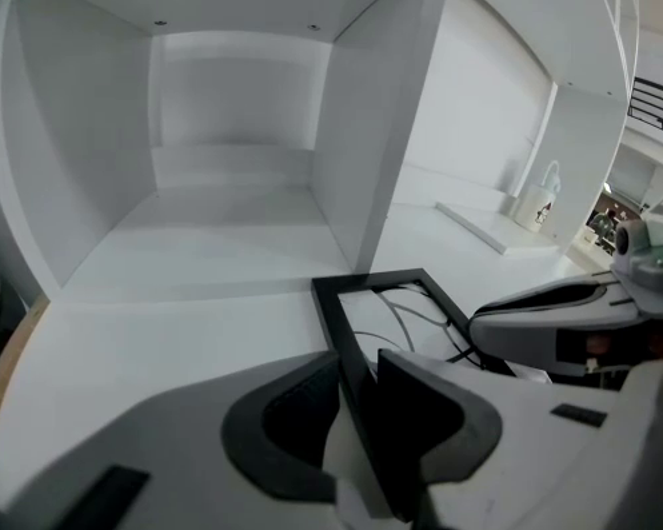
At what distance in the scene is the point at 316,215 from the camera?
246 millimetres

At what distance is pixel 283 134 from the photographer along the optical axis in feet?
0.94

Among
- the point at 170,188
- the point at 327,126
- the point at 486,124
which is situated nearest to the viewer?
the point at 327,126

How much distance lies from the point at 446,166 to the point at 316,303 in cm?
45.3

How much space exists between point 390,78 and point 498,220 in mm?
501

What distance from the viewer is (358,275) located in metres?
0.16

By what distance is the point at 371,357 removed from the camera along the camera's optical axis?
0.11m

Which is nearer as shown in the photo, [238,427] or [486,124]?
[238,427]

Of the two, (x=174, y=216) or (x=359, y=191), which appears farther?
(x=174, y=216)

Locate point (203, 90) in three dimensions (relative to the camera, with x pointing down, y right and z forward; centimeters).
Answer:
(-25.2, -19.7, 21.4)

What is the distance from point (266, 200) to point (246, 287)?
156mm

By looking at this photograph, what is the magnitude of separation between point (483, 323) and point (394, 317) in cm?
6.1

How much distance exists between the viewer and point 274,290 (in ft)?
0.50

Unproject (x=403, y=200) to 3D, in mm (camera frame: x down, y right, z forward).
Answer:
(-135, 150, 393)

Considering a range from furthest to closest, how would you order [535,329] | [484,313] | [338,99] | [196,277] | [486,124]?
1. [486,124]
2. [338,99]
3. [196,277]
4. [484,313]
5. [535,329]

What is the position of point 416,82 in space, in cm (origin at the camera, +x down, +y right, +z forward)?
(-10.2, 4.5, 8.1)

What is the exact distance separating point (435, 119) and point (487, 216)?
27.6cm

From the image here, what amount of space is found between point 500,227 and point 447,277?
1.034 ft

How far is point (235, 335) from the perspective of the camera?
121 mm

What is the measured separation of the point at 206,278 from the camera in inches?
5.53

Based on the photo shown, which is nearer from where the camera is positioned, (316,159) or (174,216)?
(174,216)

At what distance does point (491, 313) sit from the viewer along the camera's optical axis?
0.367 feet

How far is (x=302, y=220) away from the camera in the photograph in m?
0.23
